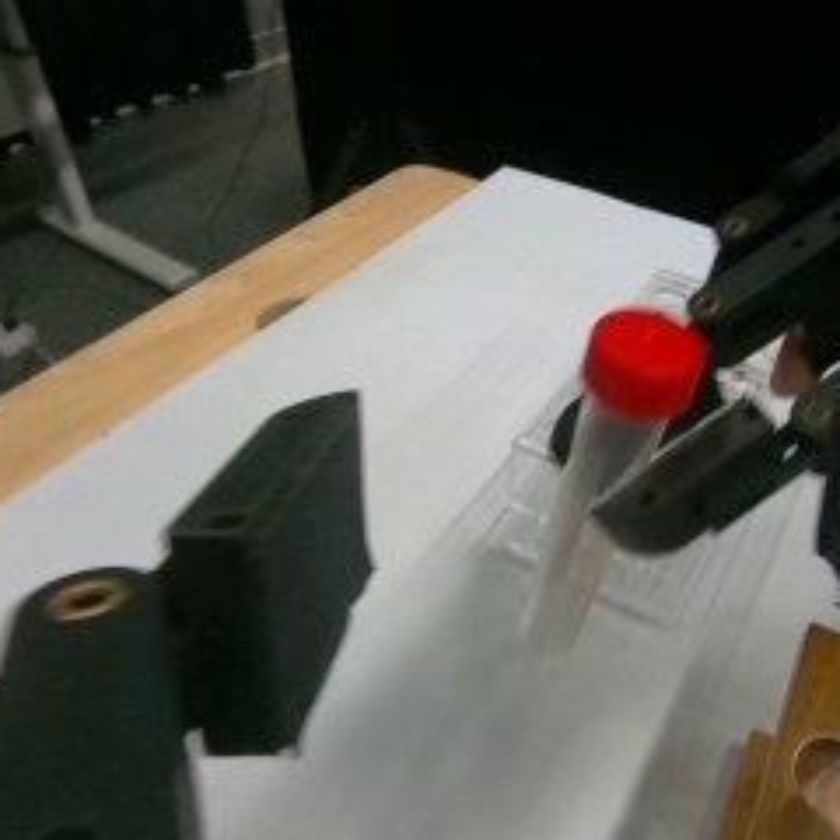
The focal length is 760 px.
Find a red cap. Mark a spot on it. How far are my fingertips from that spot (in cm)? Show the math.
Where the fingertips would meet: at (590, 471), depth ≈ 11.4 cm
Red cap: at (645, 351), depth ≈ 13.4 cm
Forward = object depth - fingertip depth = 13.4 - 11.4 = 2.0 cm
Right of the fingertips ≈ 1.2 cm
Down from the fingertips ≈ -2.0 cm
Total distance = √(forward² + right² + down²) = √(2.0² + 1.2² + (-2.0)²) = 3.1 cm
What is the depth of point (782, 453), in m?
0.152
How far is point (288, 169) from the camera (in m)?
2.004
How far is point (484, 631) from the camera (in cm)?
32.0
